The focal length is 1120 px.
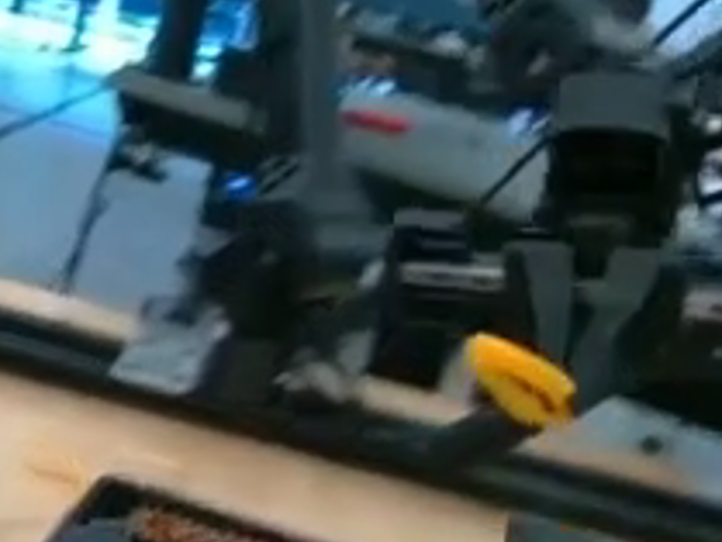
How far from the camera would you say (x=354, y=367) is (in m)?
0.777

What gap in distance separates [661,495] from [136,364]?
0.372 metres

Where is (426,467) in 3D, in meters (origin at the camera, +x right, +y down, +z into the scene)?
(0.041, 0.129, 0.734)

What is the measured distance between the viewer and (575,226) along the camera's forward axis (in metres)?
0.500

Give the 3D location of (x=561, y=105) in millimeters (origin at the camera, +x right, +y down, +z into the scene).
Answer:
(82, -69, 492)

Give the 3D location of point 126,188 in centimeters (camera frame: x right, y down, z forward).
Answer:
(-26.2, -9.2, 123.2)

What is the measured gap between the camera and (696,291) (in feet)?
1.618

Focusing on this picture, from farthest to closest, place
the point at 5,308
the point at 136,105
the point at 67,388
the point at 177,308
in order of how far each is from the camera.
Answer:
the point at 136,105 > the point at 177,308 > the point at 5,308 > the point at 67,388

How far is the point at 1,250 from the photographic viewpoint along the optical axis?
3.466 metres

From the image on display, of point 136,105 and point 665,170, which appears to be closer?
point 665,170

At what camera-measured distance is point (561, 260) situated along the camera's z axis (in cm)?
48.7

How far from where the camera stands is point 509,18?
0.589 metres

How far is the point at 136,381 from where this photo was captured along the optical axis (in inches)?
28.16

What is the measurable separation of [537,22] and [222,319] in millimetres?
282

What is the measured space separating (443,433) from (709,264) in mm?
283

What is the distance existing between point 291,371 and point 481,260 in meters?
0.256

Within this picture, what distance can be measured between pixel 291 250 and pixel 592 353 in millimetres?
273

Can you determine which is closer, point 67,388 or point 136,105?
point 67,388

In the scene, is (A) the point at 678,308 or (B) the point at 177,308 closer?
(A) the point at 678,308

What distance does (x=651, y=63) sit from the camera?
55.5cm

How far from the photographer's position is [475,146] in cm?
123.5

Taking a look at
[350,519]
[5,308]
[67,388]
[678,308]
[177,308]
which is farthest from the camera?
[177,308]

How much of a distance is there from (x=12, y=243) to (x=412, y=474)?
120.20 inches
